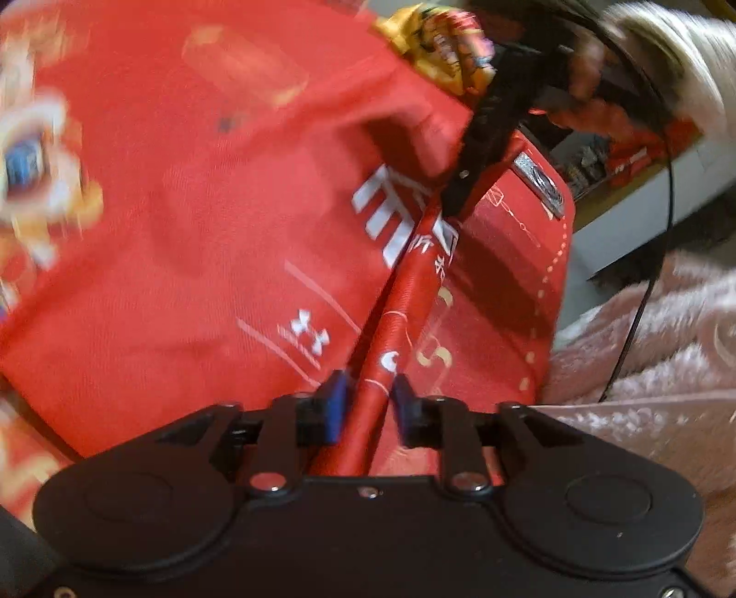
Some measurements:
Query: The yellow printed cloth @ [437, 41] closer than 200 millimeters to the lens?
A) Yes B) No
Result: B
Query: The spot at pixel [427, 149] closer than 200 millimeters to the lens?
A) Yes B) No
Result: B
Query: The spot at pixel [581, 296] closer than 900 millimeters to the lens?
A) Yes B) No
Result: B
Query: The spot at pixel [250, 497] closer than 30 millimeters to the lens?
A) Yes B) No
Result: B
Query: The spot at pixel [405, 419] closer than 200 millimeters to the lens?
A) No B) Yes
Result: B
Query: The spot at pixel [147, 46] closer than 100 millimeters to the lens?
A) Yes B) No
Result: B
